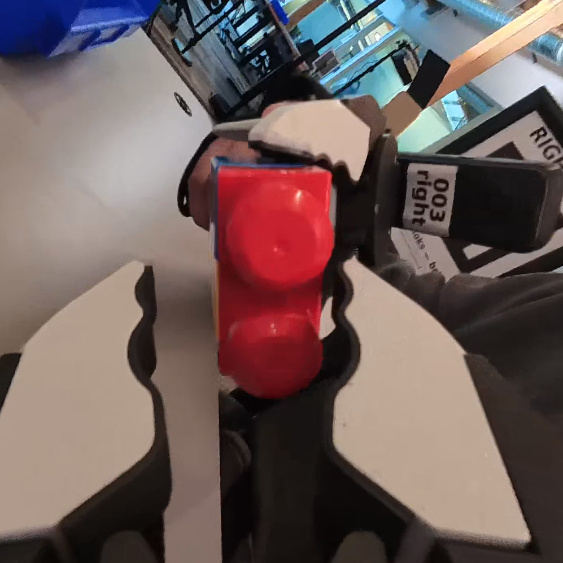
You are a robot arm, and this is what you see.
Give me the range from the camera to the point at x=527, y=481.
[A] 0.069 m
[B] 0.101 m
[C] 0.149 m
A
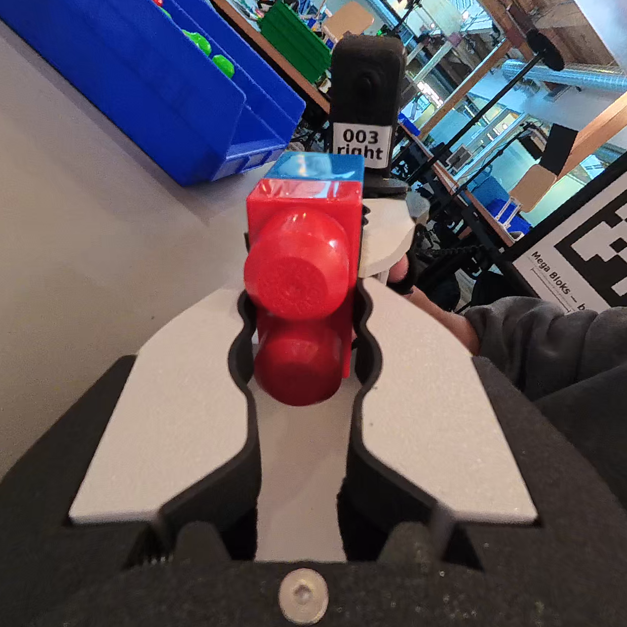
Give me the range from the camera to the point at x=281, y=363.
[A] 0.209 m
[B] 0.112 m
B
